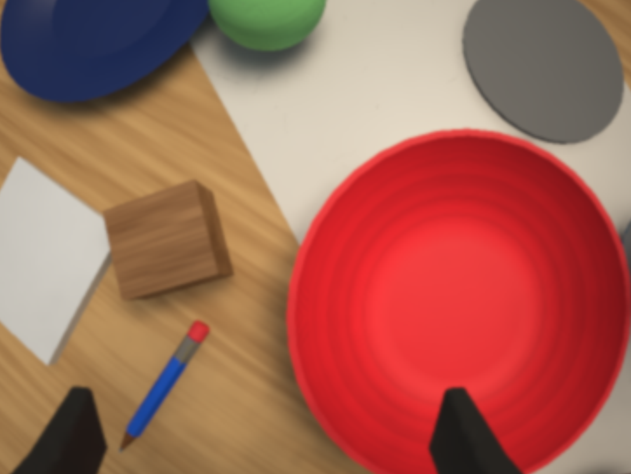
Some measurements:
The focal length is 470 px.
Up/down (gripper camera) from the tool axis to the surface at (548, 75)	Up.
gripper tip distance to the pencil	12 centimetres.
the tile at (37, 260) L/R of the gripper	Left.
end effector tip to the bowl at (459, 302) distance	13 centimetres.
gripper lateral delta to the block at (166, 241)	4 centimetres left.
